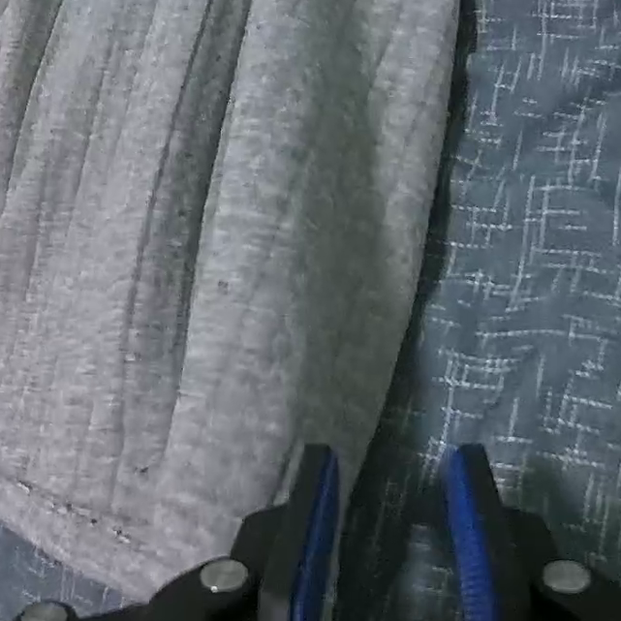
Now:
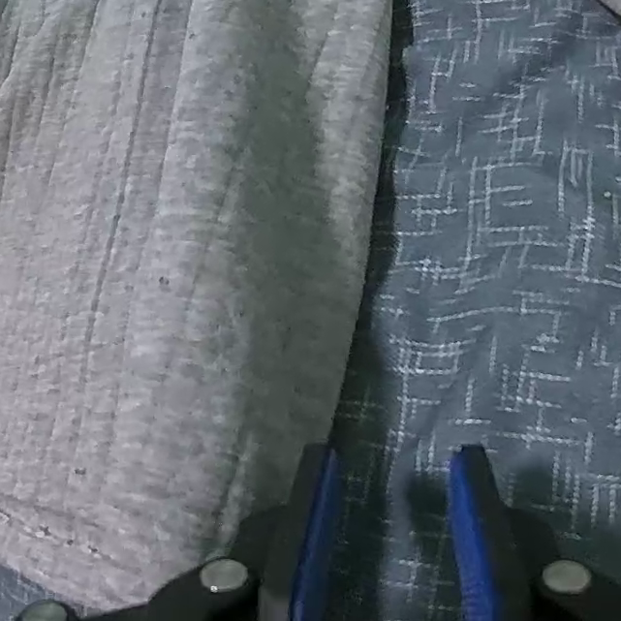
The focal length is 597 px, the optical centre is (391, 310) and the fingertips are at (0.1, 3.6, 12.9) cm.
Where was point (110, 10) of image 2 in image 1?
out of view
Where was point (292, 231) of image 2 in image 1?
[349, 237]
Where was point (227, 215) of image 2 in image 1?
[289, 222]
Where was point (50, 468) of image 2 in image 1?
[90, 462]
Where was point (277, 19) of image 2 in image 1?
[343, 15]
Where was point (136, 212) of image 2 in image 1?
[191, 200]
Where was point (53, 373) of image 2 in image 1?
[95, 354]
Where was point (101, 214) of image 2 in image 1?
[154, 197]
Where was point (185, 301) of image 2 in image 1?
[243, 308]
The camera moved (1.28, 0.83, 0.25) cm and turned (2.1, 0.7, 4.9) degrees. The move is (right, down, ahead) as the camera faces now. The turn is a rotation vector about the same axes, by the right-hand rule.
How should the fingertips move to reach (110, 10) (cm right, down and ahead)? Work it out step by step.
Match in image 1: out of view, so can't triangulate
Depth by eye ~ 23.0 cm
Right of the camera ~ -13.1 cm
Down from the camera ~ -14.0 cm
Offset = (right, down, depth) - fingertips = (-13.1, -14.0, 23.0) - (0.1, 3.6, 12.9) = (-13.2, -17.6, 10.1) cm
Would the fingertips close on that exact spot? no
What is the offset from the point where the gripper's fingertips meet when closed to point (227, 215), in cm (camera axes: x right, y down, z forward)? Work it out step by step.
Match in image 1: (289, 222)
Lens distortion: too large to triangulate
Depth by eye ~ 14.4 cm
Right of the camera ~ -4.1 cm
Down from the camera ~ -2.4 cm
Offset = (right, down, depth) - fingertips = (-4.1, -2.4, 14.4) - (0.1, 3.6, 12.9) = (-4.2, -6.0, 1.5) cm
Would the fingertips close on that exact spot? no
